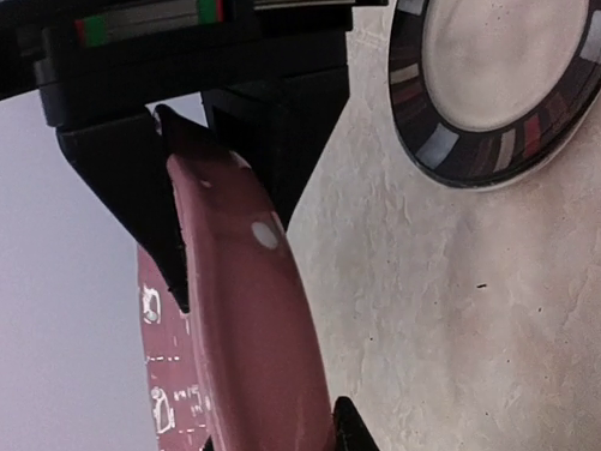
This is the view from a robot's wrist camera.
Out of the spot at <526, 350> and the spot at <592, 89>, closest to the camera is the spot at <592, 89>.
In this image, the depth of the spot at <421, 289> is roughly 31cm.
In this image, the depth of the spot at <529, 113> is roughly 20cm.
